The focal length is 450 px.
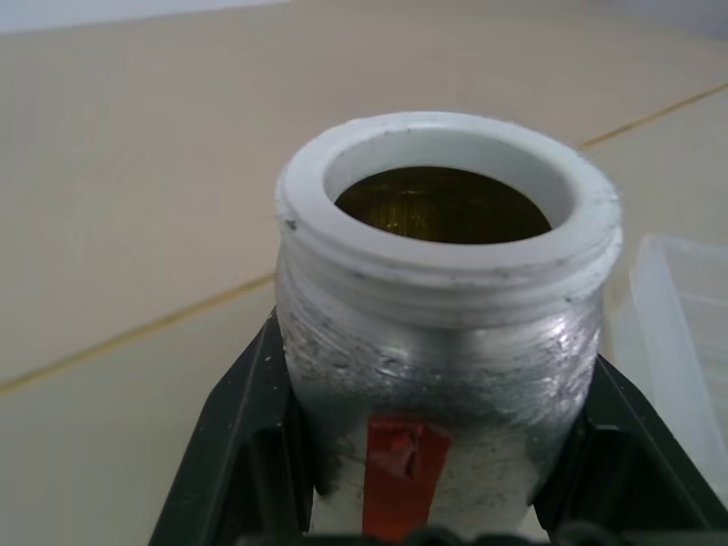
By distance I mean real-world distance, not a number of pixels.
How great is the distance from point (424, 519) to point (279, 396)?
1.09 inches

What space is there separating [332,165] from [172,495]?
47mm

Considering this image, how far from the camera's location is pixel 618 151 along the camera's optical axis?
1.056ft

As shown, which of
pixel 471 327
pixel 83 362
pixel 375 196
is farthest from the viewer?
pixel 83 362

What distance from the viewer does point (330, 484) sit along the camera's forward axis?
0.222ft

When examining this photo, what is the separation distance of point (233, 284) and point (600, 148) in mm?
278

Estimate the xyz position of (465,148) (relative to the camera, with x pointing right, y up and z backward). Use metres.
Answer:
(0.015, 0.019, -0.066)

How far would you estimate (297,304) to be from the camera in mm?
57

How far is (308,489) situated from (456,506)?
0.073ft

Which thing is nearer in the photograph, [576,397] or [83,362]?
[576,397]

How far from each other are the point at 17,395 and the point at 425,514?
15.9 centimetres

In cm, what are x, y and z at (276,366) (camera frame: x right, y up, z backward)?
(-1.4, -1.4, -6.9)

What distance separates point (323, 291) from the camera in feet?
0.176

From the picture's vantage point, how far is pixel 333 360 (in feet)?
0.183

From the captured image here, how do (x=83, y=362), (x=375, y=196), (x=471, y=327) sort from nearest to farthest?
(x=471, y=327) → (x=375, y=196) → (x=83, y=362)

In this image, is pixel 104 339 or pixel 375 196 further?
pixel 104 339

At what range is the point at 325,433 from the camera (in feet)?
0.204

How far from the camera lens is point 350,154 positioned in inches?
2.51

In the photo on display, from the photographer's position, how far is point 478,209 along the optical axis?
7.1 centimetres

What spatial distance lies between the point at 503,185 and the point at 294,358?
1.56 inches

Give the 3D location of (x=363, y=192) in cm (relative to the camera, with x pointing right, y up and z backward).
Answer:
(0.0, 1.3, -6.9)

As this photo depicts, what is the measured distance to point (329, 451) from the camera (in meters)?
0.064

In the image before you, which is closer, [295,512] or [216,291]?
[295,512]
